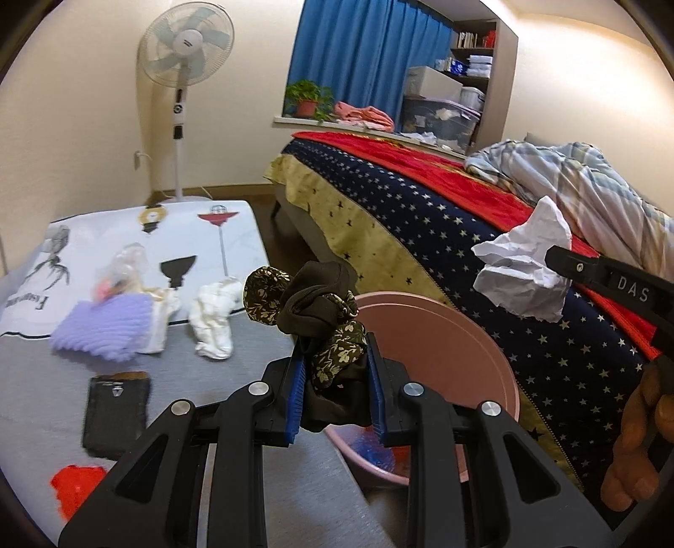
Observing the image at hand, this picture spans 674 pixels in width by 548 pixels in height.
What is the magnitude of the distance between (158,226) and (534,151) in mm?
1017

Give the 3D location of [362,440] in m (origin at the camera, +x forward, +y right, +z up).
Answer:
(0.368, 0.043, -0.274)

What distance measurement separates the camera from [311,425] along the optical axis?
0.306 ft

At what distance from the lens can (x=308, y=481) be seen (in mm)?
134

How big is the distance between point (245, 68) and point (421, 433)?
1598 millimetres

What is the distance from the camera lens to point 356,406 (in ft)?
0.301

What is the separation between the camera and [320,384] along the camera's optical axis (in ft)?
0.303

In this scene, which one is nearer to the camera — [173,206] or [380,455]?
[380,455]

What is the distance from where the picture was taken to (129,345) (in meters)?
0.156

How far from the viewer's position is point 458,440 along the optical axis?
0.060 m

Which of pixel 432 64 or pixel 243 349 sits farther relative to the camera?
pixel 432 64

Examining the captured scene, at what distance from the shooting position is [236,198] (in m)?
1.410

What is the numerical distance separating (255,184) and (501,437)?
64.51 inches

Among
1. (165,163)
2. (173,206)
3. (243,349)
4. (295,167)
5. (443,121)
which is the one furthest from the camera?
(443,121)

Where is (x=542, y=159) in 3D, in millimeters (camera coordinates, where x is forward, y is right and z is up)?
(541, 620, 350)

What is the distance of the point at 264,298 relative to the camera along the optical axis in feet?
0.399

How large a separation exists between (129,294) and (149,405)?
4.52 inches

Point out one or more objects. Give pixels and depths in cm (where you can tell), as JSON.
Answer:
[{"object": "clear plastic bag", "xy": [127, 270]}, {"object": "fan", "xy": [181, 84], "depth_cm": 78.3}, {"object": "dark brown floral cloth scrunchie", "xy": [320, 312], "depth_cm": 10.3}, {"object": "paper", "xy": [527, 270], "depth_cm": 15.0}, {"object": "pink bin", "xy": [442, 337], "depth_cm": 33.8}, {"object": "black wallet", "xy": [116, 411]}]
